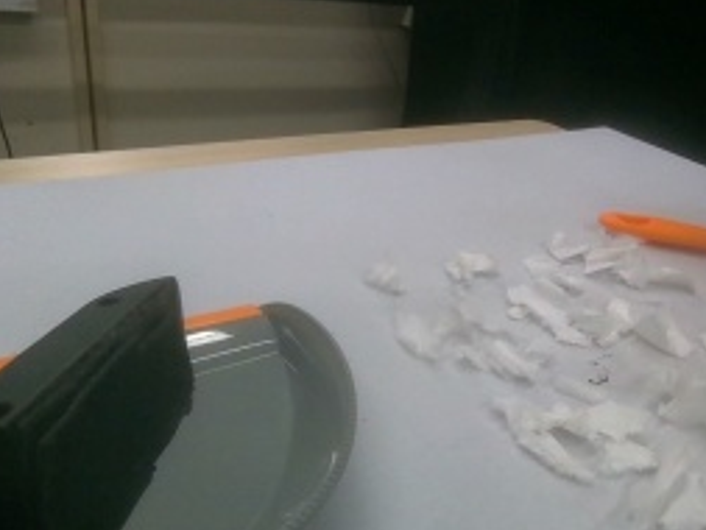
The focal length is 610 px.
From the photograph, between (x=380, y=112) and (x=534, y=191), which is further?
(x=380, y=112)

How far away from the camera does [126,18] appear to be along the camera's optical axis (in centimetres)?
140.2

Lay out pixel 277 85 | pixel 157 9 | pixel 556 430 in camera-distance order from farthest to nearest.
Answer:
pixel 277 85
pixel 157 9
pixel 556 430

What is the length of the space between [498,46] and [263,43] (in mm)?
605

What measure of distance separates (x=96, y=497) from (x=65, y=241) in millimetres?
297

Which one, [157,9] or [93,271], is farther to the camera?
[157,9]

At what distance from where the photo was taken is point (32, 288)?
0.30m

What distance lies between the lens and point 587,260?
15.18 inches

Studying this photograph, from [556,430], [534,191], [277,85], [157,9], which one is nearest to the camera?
[556,430]

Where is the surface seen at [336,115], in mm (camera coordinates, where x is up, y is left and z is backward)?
(442, 46, -1804)

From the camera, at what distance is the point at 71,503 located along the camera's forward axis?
66 millimetres

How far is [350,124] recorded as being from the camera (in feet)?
6.05

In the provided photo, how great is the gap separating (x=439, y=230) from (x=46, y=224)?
0.23 meters

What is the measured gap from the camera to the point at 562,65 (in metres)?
1.33

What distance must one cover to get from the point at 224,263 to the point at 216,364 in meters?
0.09

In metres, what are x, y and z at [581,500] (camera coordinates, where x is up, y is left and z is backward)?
(-0.086, -0.084, -0.215)

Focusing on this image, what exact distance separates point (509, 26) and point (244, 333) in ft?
4.54

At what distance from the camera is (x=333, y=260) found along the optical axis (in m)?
0.35

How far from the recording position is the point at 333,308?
30.9cm

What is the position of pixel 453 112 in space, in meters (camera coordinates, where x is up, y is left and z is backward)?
(0.416, -0.277, -1.639)

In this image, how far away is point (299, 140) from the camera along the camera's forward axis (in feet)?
1.93

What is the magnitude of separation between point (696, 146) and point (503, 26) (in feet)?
2.05

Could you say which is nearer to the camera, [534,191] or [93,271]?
[93,271]
